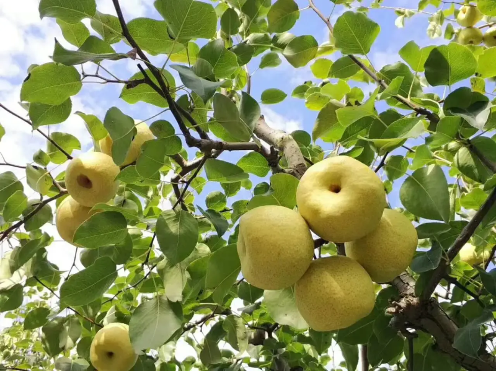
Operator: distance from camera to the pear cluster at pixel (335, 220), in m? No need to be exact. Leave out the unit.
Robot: 0.59
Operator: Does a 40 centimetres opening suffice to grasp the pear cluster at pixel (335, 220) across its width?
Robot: Yes.
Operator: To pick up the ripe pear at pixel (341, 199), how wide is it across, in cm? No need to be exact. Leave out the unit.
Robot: 8
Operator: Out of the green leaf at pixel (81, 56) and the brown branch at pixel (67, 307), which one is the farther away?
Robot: brown branch
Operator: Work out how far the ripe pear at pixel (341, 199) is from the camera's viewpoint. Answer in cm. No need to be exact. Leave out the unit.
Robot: 59
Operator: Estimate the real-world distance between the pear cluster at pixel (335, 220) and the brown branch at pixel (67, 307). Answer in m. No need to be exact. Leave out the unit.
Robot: 0.51
